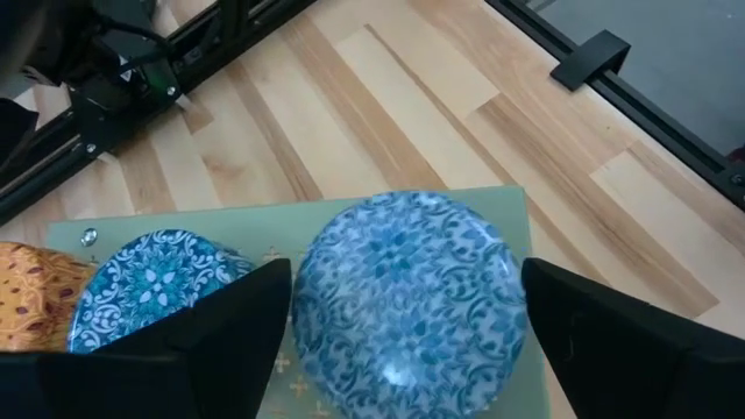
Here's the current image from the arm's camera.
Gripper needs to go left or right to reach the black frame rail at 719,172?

right

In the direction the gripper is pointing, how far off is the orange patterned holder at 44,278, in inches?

1.4

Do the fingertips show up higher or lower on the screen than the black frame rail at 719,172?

lower

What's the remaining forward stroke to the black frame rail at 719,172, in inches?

6.6

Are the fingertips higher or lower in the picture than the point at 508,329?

higher

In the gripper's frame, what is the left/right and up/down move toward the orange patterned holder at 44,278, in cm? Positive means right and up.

(-14.5, -2.2)

